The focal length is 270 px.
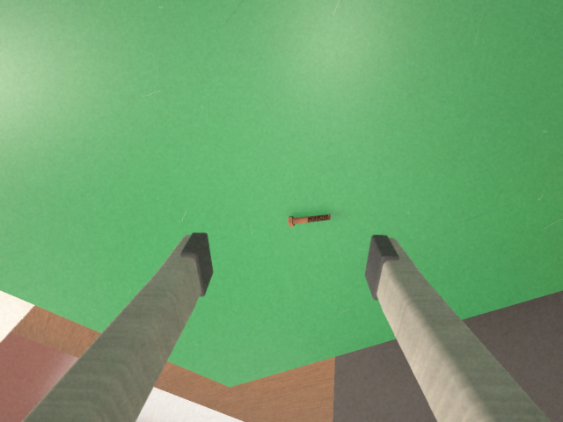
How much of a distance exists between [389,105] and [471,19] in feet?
0.160

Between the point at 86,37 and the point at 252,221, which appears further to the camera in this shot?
the point at 252,221

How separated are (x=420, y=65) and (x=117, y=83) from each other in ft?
0.596

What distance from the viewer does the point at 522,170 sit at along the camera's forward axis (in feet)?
0.552

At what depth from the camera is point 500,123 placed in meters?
0.153

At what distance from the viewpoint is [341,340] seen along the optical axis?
0.356 meters

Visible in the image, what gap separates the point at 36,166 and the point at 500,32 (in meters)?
0.341

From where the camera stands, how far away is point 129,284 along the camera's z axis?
0.358 meters

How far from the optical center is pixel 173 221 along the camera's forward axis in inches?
10.20

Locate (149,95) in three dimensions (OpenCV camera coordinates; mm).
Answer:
(-87, -76, 180)

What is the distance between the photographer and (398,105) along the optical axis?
156mm

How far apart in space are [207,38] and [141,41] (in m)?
0.041

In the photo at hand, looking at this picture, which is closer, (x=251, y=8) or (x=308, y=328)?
(x=251, y=8)

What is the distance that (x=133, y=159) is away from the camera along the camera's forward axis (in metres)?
0.218

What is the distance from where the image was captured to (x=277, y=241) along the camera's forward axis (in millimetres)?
251

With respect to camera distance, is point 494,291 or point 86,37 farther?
point 494,291

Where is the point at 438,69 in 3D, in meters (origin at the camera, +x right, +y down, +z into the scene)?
(0.081, -0.073, 0.142)
